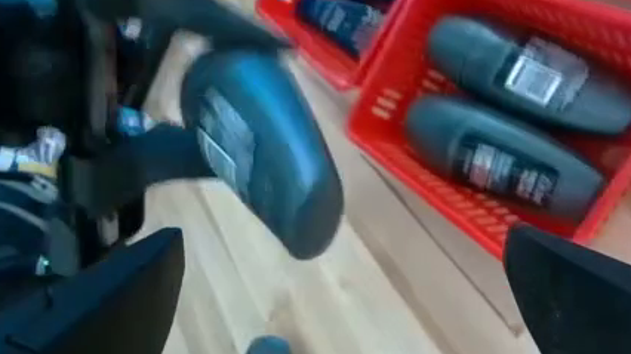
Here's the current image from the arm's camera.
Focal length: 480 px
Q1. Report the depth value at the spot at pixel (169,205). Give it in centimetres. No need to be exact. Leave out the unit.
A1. 59

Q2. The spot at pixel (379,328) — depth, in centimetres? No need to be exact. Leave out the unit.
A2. 33

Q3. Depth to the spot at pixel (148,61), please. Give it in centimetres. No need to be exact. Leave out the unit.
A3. 66

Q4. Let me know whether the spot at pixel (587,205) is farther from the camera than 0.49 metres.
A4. No

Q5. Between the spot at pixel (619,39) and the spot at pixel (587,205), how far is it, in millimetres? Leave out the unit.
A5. 75

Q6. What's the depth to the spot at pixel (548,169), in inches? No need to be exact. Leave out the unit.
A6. 9

